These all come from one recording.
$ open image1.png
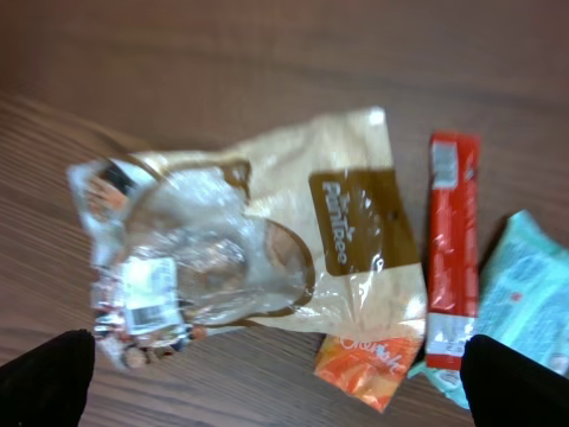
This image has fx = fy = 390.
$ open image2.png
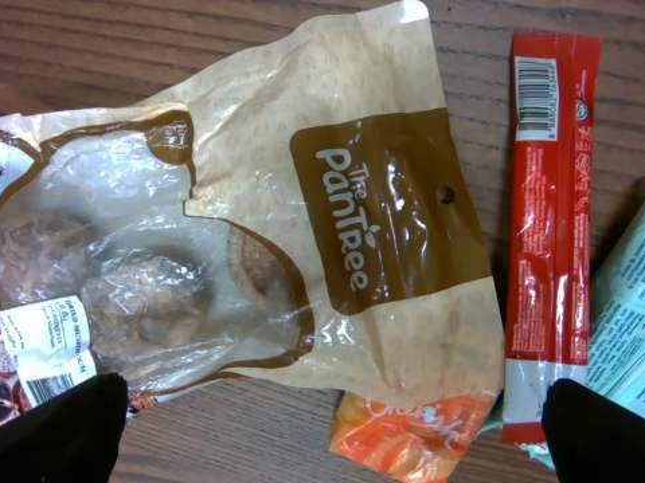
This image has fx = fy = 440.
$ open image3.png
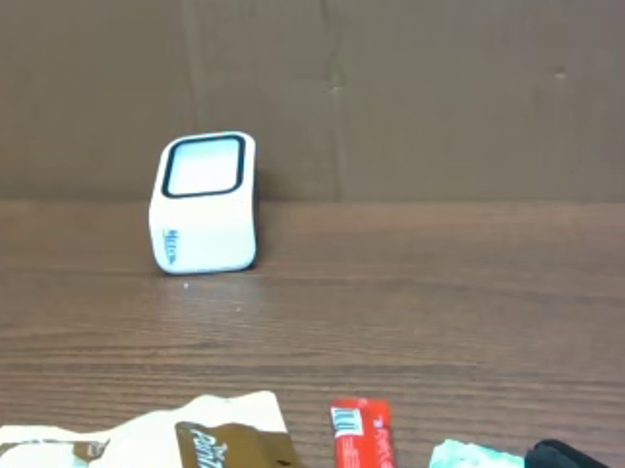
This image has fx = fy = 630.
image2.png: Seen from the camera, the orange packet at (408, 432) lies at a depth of 17.7 centimetres.
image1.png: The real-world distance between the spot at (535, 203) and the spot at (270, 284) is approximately 18.8 centimetres.
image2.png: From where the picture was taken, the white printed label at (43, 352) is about 18.1 centimetres away.
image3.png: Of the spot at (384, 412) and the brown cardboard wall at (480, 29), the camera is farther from the brown cardboard wall at (480, 29).
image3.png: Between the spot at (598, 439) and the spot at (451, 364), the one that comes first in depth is the spot at (598, 439).
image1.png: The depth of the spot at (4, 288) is 30.6 centimetres.
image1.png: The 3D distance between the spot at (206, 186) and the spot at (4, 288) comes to 19.2 centimetres.
